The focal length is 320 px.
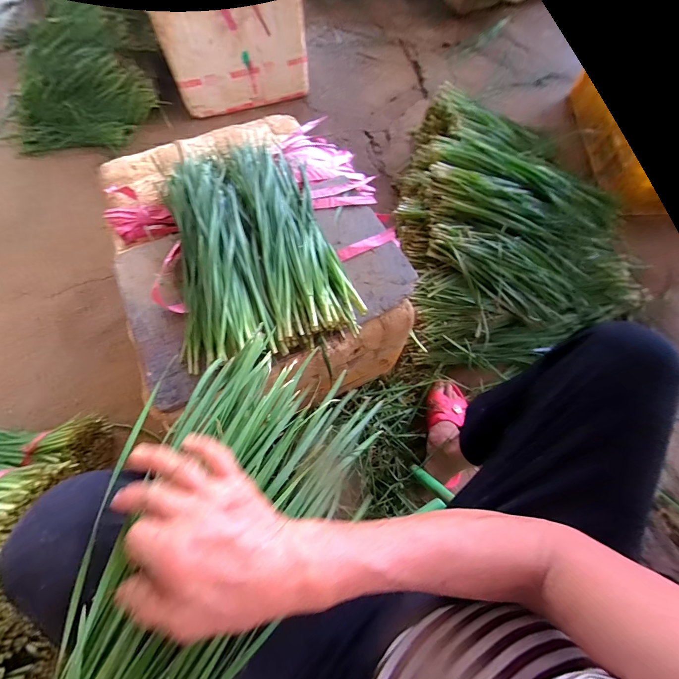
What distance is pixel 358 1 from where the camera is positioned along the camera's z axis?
1264 millimetres

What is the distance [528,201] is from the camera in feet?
2.35

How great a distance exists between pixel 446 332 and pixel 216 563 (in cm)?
61.6

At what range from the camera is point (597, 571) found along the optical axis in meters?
0.23

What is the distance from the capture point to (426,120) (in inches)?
34.18

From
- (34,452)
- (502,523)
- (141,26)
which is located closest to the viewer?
(502,523)

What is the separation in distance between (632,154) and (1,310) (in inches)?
65.84

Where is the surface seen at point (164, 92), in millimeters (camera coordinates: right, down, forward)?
(-627, -882, 1129)

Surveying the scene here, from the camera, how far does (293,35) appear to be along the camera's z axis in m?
0.97

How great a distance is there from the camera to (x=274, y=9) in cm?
90.6

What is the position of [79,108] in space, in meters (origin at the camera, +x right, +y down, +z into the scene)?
(-0.831, -0.737, 1.007)

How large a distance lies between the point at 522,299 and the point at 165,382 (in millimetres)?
734

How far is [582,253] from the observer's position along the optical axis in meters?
0.73

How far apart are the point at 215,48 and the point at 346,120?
0.43 metres

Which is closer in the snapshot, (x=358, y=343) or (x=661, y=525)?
(x=358, y=343)

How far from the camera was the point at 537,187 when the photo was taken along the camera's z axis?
76.1 centimetres

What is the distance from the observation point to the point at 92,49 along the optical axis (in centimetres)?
93.6

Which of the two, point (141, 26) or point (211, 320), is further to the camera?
point (141, 26)

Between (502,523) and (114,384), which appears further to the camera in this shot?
(114,384)

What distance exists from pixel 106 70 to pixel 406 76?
40.35 inches

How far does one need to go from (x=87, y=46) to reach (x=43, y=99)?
0.742ft

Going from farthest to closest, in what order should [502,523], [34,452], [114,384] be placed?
[114,384] → [34,452] → [502,523]

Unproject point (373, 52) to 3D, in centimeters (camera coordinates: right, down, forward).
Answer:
(13.6, -113.1, 124.3)
